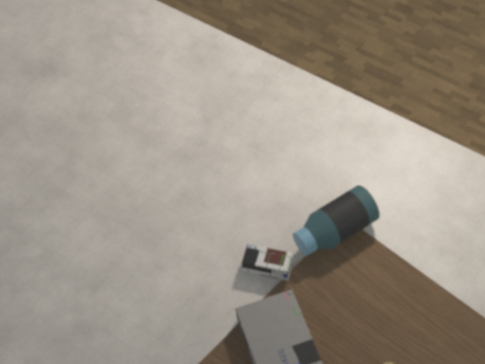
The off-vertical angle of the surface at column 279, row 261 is 90°.
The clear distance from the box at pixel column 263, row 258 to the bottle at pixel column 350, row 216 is 12 millimetres.
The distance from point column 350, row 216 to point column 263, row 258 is 108 millimetres.
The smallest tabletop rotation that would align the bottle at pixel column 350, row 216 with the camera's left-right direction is 33°.
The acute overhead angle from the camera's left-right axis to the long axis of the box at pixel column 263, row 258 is 15°.
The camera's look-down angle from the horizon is 55°.
